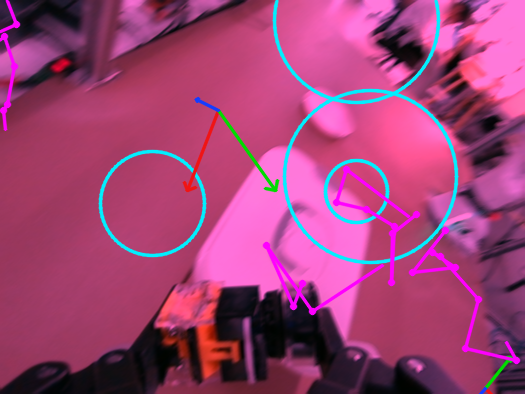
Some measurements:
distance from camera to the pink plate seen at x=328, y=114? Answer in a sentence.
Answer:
In this image, the depth of the pink plate seen at x=328, y=114 is roughly 40.3 inches.
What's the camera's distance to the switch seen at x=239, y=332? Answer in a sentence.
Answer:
From the lens, the switch seen at x=239, y=332 is about 4.7 inches away.
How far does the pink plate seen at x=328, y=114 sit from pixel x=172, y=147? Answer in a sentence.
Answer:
The direct distance between pixel x=172, y=147 and the pink plate seen at x=328, y=114 works out to 22.8 inches.
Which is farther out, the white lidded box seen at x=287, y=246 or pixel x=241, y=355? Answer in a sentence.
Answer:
Of the pair the white lidded box seen at x=287, y=246 and pixel x=241, y=355, the one farther out is the white lidded box seen at x=287, y=246.
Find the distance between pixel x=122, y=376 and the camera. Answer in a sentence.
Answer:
The picture puts pixel x=122, y=376 at a depth of 3.9 inches.
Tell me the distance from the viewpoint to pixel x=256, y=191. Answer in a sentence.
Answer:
The camera depth at pixel x=256, y=191 is 18.9 inches.
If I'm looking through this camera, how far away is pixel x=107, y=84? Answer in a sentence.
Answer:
From the lens, pixel x=107, y=84 is about 24.6 inches away.
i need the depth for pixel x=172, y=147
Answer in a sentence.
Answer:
The distance from the camera to pixel x=172, y=147 is 25.0 inches.
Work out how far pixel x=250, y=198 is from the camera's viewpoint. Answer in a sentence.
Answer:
Looking through the camera, pixel x=250, y=198 is about 18.4 inches away.
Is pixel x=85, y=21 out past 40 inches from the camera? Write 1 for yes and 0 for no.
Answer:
0
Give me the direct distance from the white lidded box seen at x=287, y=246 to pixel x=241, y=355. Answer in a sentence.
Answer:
In the real scene, the white lidded box seen at x=287, y=246 and pixel x=241, y=355 are separated by 13.3 inches, point to point.
